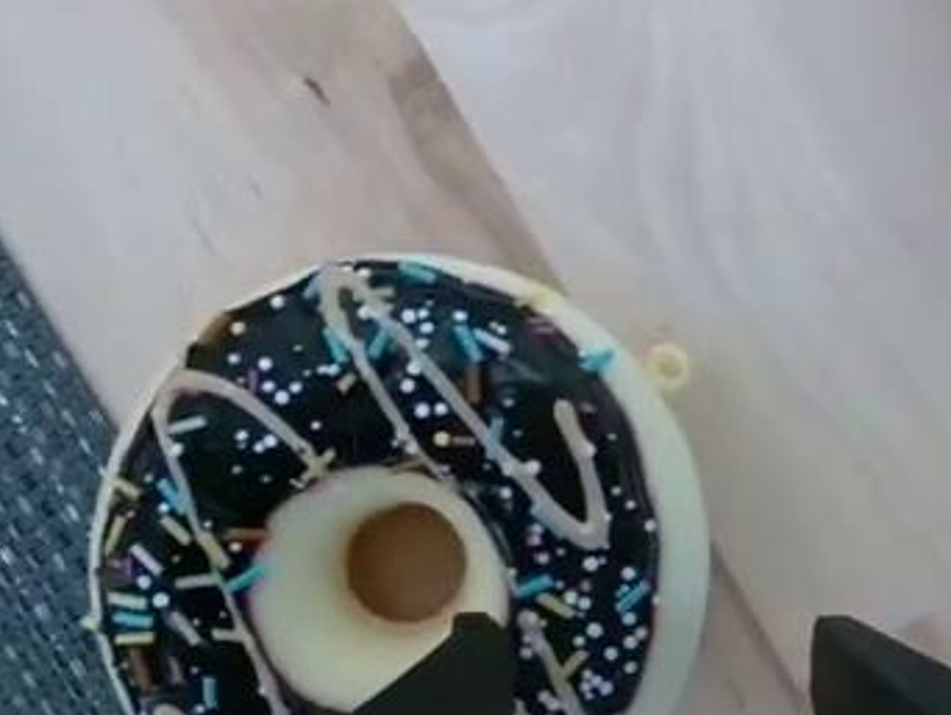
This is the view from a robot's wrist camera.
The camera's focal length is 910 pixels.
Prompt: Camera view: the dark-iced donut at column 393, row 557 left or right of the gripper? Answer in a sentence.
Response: Horizontally, the dark-iced donut at column 393, row 557 is offset from the gripper to the left.

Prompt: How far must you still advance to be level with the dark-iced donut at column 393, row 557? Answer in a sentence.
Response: Looking down the gripper's axis, the fingertips are behind the dark-iced donut at column 393, row 557 by 1.2 centimetres.

